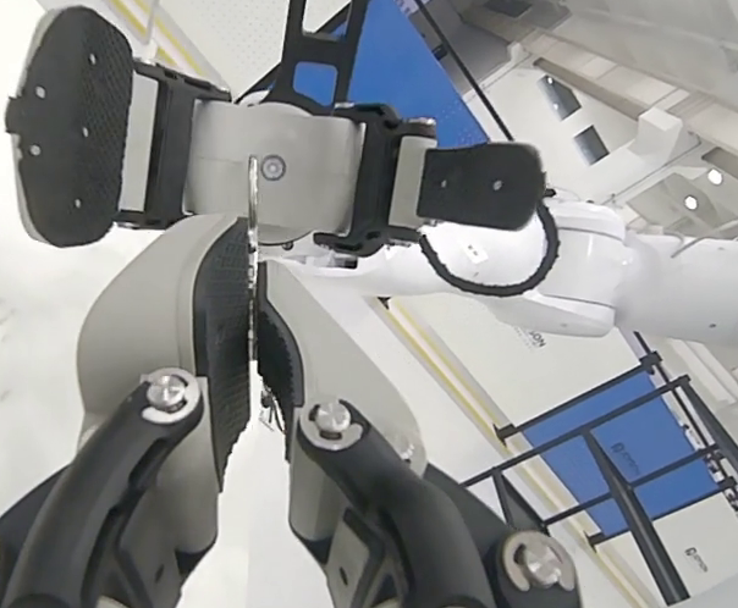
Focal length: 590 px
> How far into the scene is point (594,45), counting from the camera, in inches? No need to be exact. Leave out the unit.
250
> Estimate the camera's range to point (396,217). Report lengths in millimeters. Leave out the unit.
203
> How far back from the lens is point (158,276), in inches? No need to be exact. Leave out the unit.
4
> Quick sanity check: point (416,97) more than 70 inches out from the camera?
yes
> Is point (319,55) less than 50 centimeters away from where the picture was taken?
yes
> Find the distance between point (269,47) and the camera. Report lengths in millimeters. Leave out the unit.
2922
